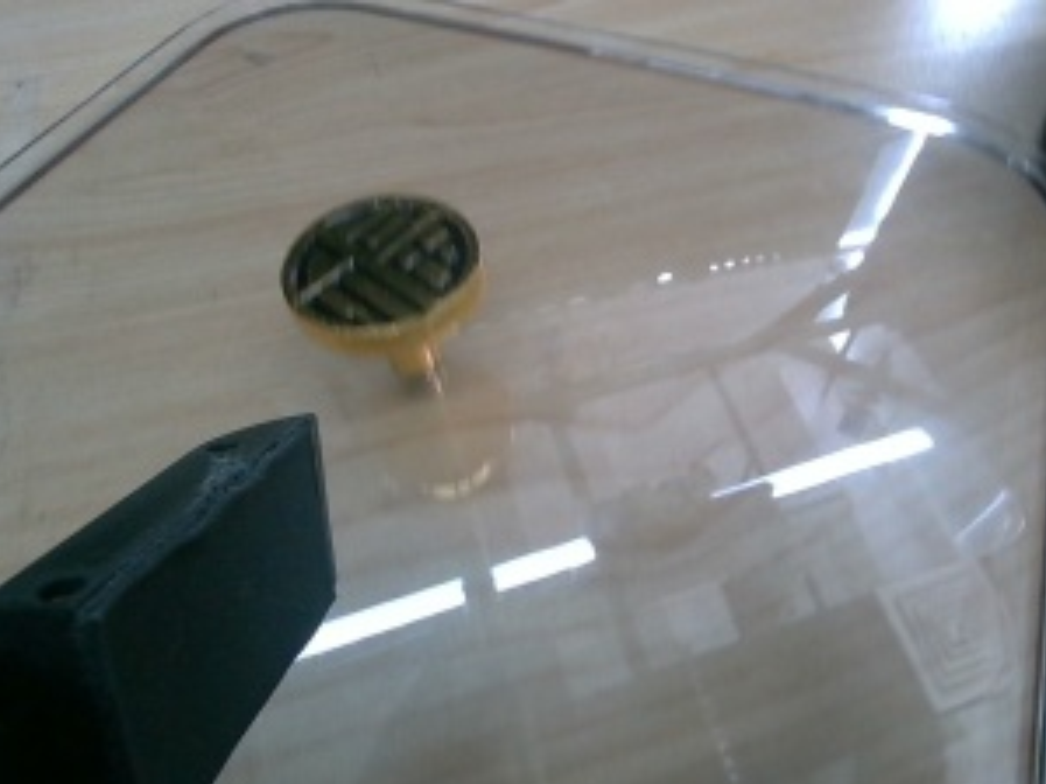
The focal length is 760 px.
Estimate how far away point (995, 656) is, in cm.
12.3
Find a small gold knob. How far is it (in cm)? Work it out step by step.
Location: (383, 271)
Endpoints: (297, 239), (473, 310)
Span in pixels = √((473 − 297)² + (310 − 239)²) = 190 px
Physical span ≈ 3.3 cm
Depth = focal length × physical span / span in pixels = 760 × 3.3 / 190 = 13.2 cm
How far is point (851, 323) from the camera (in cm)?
16.2
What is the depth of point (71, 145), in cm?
19.7
